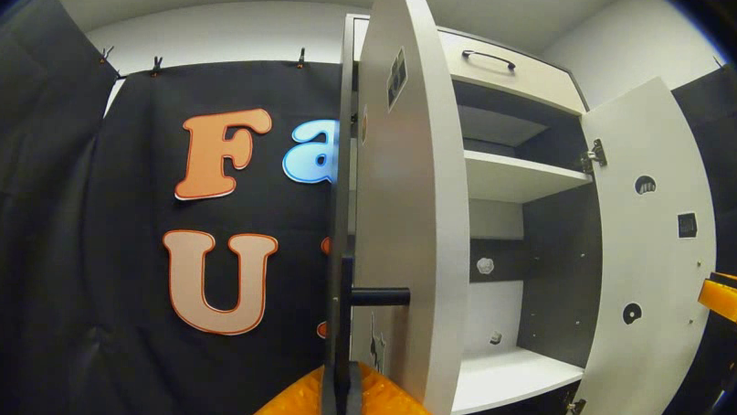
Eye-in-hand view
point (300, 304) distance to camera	0.723 m
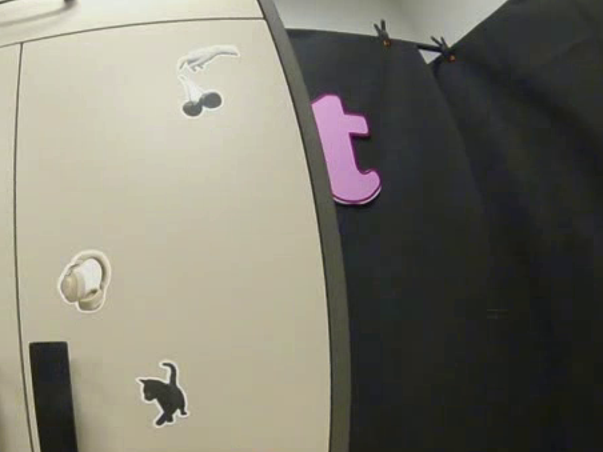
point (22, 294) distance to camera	0.284 m
